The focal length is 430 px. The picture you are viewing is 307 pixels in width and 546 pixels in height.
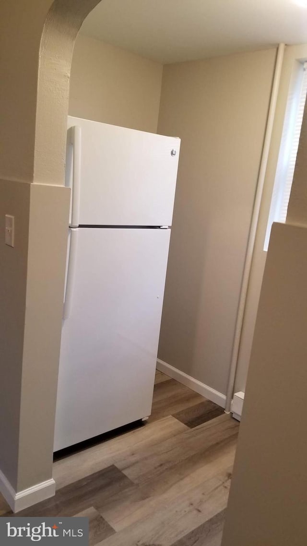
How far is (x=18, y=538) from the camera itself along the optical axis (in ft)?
5.58

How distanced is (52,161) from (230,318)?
169 cm

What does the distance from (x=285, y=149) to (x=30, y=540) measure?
2.35 metres

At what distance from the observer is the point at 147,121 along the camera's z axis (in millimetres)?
3205

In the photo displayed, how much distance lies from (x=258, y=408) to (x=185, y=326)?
7.04 ft

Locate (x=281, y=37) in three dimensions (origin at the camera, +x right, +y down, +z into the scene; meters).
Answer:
(0.70, -1.28, 2.32)

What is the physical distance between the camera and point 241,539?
1106mm

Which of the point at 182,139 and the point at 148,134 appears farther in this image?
the point at 182,139

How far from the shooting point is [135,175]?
2.19m

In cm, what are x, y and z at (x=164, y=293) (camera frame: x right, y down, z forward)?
(9, 16, 333)

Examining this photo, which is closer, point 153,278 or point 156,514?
point 156,514

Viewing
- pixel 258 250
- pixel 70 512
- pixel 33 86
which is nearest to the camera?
pixel 33 86

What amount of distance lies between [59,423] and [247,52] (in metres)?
2.41

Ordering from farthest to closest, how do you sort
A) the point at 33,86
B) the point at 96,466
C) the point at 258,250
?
the point at 258,250
the point at 96,466
the point at 33,86

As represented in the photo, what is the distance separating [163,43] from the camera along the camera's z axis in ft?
8.80

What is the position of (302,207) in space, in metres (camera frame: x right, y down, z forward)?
(0.32, -0.14, 0.91)

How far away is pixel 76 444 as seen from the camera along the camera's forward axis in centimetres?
235

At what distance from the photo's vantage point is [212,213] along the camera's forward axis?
9.55 ft

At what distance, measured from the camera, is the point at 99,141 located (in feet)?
6.53

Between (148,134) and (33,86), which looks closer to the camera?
(33,86)

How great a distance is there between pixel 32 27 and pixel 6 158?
1.63ft

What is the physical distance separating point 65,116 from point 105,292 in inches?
36.1

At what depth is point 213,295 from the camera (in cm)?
295
